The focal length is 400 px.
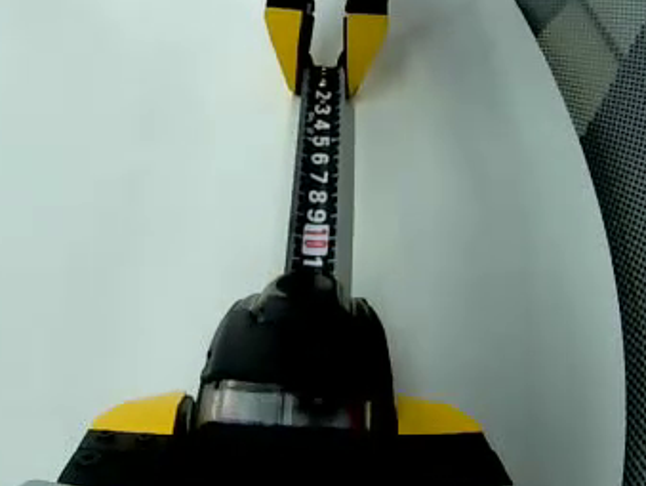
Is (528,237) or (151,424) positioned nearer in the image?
(151,424)

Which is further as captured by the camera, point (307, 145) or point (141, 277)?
point (307, 145)

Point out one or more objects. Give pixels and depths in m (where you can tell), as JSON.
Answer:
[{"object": "table", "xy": [80, 187], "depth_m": 0.196}, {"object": "blade", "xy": [317, 178], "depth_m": 0.194}, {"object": "tape measure case", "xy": [292, 387]}]

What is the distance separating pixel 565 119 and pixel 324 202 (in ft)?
0.56

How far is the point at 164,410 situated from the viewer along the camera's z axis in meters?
0.10

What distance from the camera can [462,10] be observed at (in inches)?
10.28

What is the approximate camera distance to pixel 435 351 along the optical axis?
0.542 ft

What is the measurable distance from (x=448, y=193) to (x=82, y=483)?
0.19 m

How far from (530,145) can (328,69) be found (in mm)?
127

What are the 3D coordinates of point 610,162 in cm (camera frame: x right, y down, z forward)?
(19.7, -5.0, 22.0)

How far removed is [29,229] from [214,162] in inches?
4.58

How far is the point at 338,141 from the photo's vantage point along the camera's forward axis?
201 millimetres

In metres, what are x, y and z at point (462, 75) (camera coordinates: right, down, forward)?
(0.090, -0.105, 0.231)

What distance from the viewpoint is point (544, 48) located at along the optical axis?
0.28m

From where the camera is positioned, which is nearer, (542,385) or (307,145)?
(542,385)

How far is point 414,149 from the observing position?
206 mm

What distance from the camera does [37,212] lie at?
0.621 feet

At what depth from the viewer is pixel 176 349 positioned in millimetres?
163
